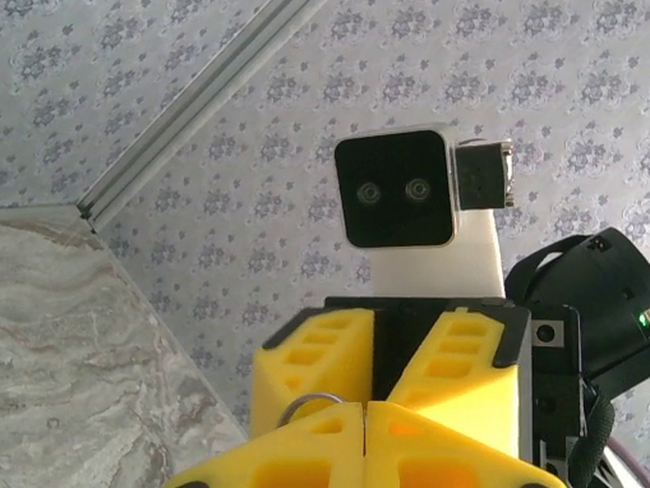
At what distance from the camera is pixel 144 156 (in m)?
0.80

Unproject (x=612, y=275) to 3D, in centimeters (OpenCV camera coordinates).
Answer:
(12.9, 1.4, 21.6)

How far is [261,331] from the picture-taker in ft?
2.65

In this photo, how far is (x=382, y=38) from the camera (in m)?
0.69

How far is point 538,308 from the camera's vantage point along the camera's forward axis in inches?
6.97

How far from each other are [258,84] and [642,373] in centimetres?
65.2

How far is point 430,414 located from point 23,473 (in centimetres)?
52.8

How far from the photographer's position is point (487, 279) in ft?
0.59

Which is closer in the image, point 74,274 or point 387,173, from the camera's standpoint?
point 387,173

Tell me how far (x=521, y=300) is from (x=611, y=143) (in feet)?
1.63

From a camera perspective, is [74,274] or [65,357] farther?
[74,274]

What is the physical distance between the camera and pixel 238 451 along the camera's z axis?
73 millimetres

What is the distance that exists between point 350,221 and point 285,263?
1.960 ft

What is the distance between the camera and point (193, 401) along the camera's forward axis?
71.5 centimetres

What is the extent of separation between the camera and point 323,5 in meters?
0.71

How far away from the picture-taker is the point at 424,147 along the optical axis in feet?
0.56

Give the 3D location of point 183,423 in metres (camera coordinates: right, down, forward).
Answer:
(-0.188, 0.239, 0.676)

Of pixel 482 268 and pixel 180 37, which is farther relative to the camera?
pixel 180 37

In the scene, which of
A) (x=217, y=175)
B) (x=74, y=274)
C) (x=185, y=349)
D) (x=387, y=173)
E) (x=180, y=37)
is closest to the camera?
(x=387, y=173)

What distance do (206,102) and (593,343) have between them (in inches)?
26.39

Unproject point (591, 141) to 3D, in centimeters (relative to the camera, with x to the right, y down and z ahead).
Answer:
(34.5, -13.3, 62.5)

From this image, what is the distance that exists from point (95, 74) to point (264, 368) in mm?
586

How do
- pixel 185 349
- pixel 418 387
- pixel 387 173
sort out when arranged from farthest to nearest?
1. pixel 185 349
2. pixel 387 173
3. pixel 418 387
